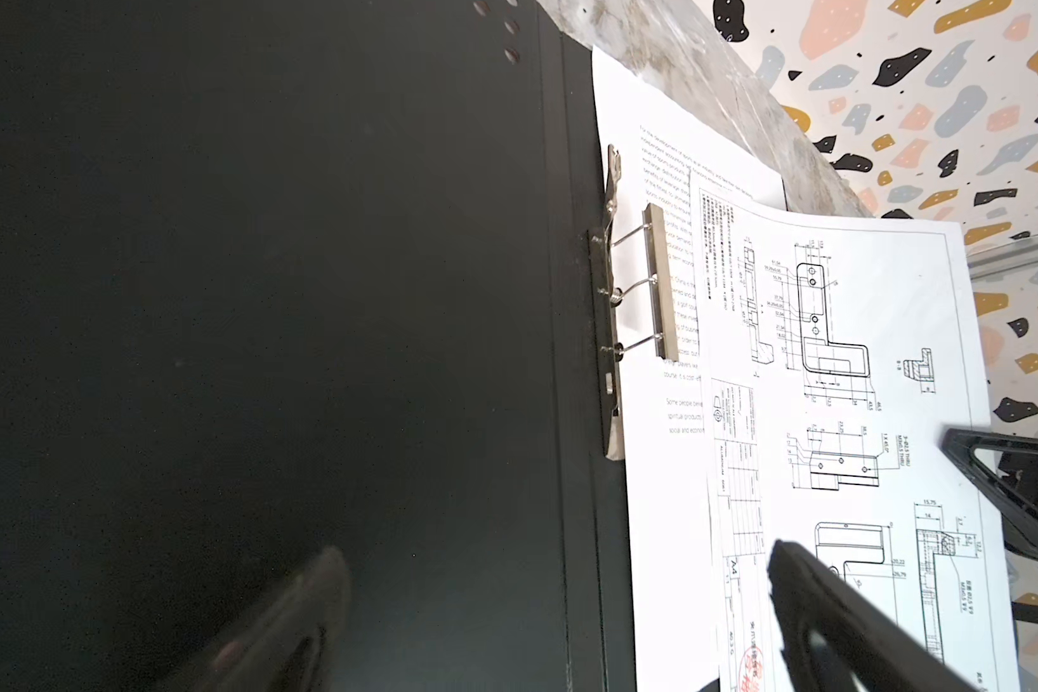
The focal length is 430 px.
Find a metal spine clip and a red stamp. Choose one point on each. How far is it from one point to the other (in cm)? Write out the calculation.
Metal spine clip: pixel (608, 296), depth ≈ 19.3 cm
Red stamp: pixel (752, 664), depth ≈ 20.8 cm
Offset in the image plane ≈ 18.2 cm
Depth offset = 20.8 - 19.3 = 1.5 cm
Straight-line distance = √(offset in the image plane² + depth offset²) = √(18.2² + 1.5²) = 18.3 cm
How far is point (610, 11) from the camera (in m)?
0.260
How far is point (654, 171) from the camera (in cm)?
24.7
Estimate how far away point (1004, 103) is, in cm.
42.5
